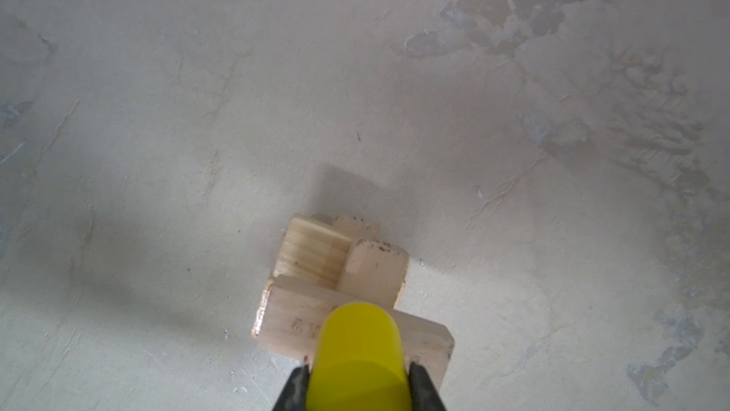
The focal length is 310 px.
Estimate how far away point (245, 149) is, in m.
0.184
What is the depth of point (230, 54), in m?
0.179
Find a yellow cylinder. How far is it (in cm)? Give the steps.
Location: (357, 394)
Edge pixels: (310, 378), (406, 378)
Size in the image = 406 − 310 = 96 px
Physical size ≈ 2.6 cm
Depth = focal length × physical size ÷ size in the image = 310 × 2.6 ÷ 96 = 8.4 cm
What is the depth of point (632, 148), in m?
0.188
